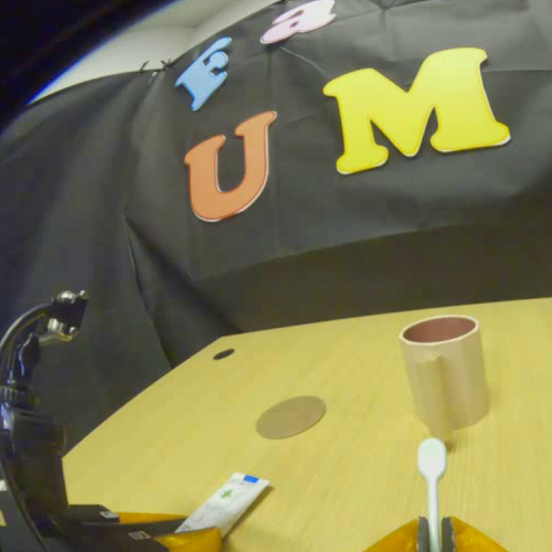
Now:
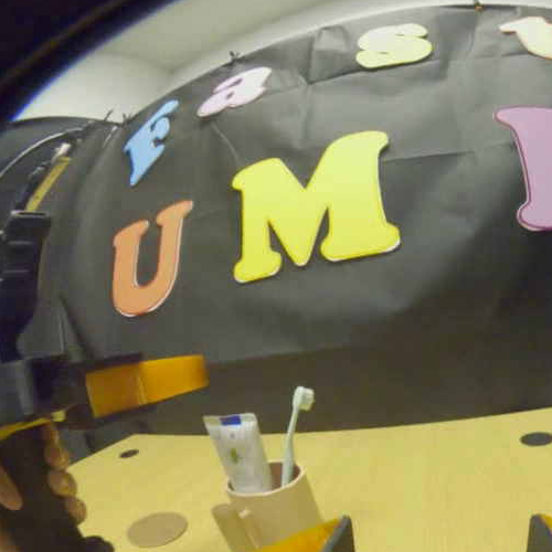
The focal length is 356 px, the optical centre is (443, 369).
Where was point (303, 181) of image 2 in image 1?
[403, 86]
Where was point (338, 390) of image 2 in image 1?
[450, 268]
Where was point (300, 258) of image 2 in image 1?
[409, 150]
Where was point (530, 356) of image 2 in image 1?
out of view
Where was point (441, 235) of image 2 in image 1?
[549, 135]
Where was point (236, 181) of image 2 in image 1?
[328, 89]
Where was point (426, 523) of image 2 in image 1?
out of view
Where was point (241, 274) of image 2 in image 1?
[344, 166]
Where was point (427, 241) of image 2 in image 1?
[536, 139]
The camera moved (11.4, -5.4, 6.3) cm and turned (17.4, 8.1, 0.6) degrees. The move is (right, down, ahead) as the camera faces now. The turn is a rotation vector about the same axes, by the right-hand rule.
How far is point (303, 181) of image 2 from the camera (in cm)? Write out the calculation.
Match in image 1: (403, 86)
Lens distortion: too large to triangulate
Depth ≈ 59.3 cm
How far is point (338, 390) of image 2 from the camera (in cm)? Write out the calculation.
Match in image 1: (450, 268)
Lens distortion: too large to triangulate
Depth ≈ 65.1 cm
